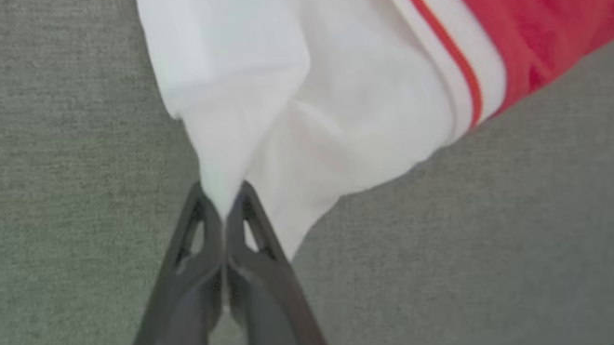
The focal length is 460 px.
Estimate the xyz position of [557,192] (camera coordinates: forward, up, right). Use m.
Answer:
(0.208, -0.008, 0.102)

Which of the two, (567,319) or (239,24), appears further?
(567,319)

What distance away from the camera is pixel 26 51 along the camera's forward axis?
0.123 m

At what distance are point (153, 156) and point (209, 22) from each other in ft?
0.153

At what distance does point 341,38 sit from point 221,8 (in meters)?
0.037

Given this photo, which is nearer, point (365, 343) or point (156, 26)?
point (156, 26)

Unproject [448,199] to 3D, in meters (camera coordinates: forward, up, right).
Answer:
(0.185, -0.010, 0.052)

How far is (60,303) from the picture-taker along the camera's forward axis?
136mm

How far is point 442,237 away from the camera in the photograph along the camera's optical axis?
0.189 m

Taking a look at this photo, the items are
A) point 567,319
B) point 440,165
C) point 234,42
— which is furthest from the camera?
point 567,319

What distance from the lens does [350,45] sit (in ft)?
0.454

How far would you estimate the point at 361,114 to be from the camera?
0.138 meters

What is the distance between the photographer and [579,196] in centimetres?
21.5

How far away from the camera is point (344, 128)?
13.7cm

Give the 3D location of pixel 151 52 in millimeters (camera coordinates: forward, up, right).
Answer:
(127, 35, -45)

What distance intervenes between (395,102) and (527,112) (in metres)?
0.082

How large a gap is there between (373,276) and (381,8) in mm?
97

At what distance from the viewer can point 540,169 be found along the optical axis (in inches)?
7.95

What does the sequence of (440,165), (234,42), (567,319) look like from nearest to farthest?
(234,42), (440,165), (567,319)

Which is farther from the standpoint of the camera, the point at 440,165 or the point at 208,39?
the point at 440,165

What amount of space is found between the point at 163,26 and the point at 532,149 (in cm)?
15.2

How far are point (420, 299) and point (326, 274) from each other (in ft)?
0.148

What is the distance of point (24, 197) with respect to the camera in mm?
128
